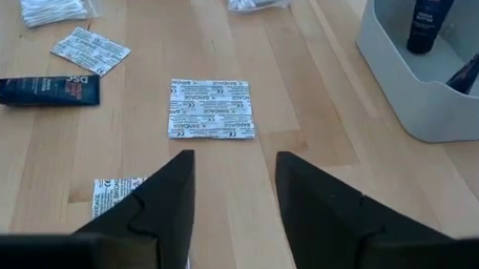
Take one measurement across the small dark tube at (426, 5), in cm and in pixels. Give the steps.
Actual size ≈ 3.6 cm
Opposite edges: (416, 0), (445, 15)
Size in the image = sqrt((445 - 416)^2 + (15 - 0)^2) = 33 px
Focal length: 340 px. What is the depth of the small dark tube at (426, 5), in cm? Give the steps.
Distance = focal length * actual size / size in the image = 340 * 3.6 / 33 = 37.1 cm
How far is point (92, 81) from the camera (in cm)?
39.0
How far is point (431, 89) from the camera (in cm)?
31.4
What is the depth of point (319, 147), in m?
0.35
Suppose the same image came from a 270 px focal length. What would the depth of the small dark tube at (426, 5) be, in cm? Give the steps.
Distance = focal length * actual size / size in the image = 270 * 3.6 / 33 = 29.5 cm
